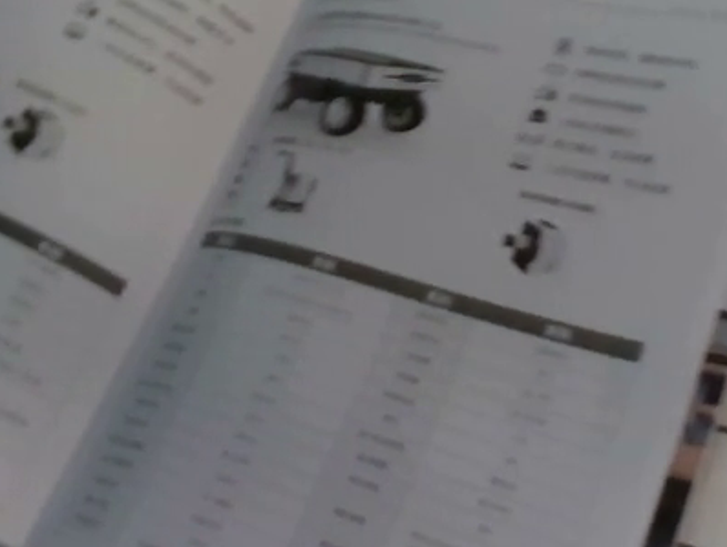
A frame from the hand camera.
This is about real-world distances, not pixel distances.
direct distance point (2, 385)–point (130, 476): 57 millimetres
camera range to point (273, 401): 404 millimetres
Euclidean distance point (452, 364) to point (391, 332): 28 millimetres
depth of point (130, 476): 409 millimetres
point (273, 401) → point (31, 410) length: 91 millimetres
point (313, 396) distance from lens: 400 millimetres
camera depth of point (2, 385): 412 millimetres
